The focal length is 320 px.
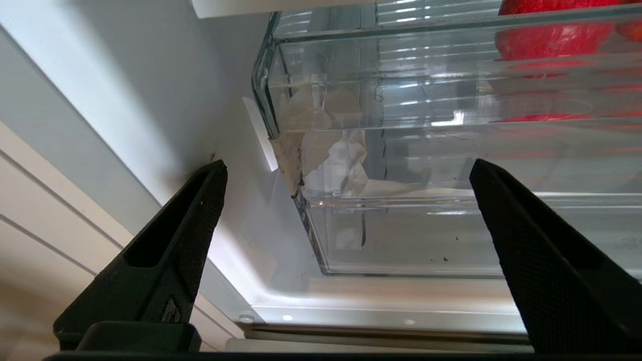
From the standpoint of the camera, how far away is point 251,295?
0.186 m

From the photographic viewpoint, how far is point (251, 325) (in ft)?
0.712

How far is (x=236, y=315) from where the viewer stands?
0.203 metres
